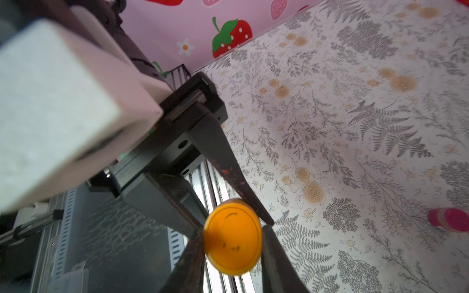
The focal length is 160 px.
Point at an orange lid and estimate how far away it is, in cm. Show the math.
Position in the image: (232, 229)
Edges: (204, 237), (261, 237)
Apparent size = 261 − 204 = 57 px
True size ≈ 3.0 cm
Distance = focal length × true size ÷ apparent size = 160 × 3.0 ÷ 57 = 8.4 cm
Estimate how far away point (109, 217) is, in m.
0.471
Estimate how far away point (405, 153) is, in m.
0.306
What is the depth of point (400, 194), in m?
0.291
